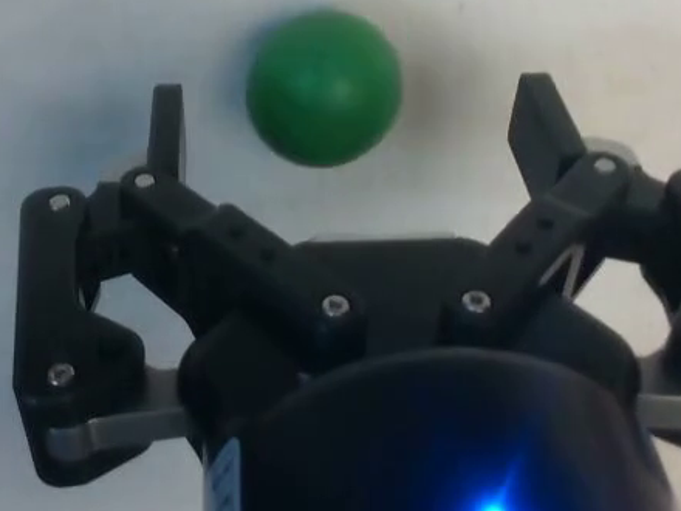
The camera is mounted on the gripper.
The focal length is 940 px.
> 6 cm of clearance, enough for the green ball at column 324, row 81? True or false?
true
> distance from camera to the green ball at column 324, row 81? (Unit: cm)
Approximately 23.7 cm.
